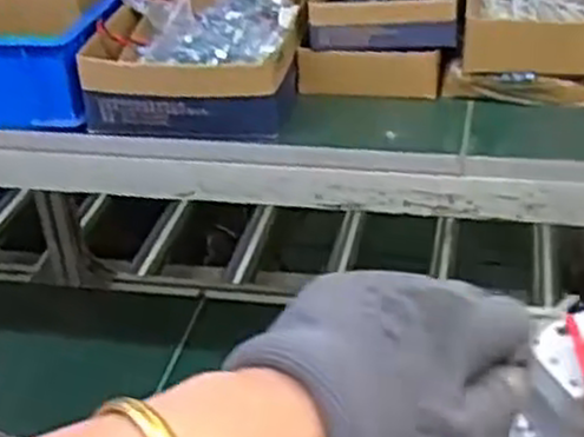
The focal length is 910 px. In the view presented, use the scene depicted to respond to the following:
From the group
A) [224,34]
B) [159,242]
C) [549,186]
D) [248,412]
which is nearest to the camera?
[248,412]

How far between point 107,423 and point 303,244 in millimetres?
1839

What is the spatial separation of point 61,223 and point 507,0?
0.707 meters

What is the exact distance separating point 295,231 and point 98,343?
2.146ft

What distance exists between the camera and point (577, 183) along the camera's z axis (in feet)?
2.417

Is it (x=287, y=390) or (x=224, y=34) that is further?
(x=224, y=34)

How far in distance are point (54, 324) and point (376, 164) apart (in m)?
0.952

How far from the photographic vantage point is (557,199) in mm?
746

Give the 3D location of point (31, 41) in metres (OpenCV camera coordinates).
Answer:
(-0.224, -0.151, 0.789)

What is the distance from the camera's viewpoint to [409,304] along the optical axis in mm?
329

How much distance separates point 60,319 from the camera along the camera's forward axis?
156.0 centimetres

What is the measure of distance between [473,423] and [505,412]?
0.86 inches

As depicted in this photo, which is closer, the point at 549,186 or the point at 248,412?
the point at 248,412

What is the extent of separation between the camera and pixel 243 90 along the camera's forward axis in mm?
770

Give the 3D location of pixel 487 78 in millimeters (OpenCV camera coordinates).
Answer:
(172, -123, 806)

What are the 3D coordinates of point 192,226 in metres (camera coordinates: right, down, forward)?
(-0.209, 0.018, 1.920)

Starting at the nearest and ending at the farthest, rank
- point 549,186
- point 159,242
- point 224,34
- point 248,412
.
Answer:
1. point 248,412
2. point 549,186
3. point 224,34
4. point 159,242

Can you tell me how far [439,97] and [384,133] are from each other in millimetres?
81

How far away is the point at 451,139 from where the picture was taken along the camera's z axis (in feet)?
2.518

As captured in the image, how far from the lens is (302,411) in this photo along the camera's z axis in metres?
0.299

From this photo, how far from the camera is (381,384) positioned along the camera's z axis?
30.4cm

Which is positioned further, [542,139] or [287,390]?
[542,139]

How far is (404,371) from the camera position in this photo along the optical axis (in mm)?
311
